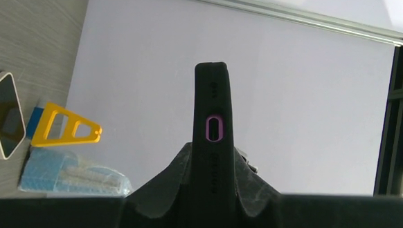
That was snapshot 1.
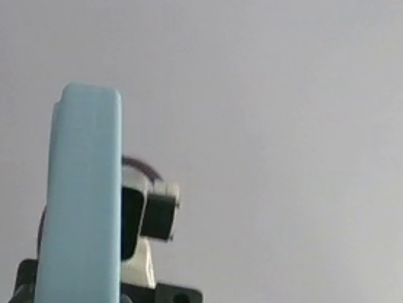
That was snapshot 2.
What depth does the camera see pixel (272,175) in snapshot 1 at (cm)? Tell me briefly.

That's 88.0 cm.

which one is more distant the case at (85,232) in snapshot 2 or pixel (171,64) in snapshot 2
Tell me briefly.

Pixel (171,64) in snapshot 2 sits farther back.

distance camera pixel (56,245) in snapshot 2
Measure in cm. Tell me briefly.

It's roughly 9.8 cm from the lens.

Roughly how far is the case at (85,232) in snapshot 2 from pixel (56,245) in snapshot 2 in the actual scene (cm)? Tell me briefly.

It's about 0.5 cm.

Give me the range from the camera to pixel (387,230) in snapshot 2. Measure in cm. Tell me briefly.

97.3 cm.

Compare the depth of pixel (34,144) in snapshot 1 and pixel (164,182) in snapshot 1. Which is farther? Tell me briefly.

That's pixel (34,144) in snapshot 1.

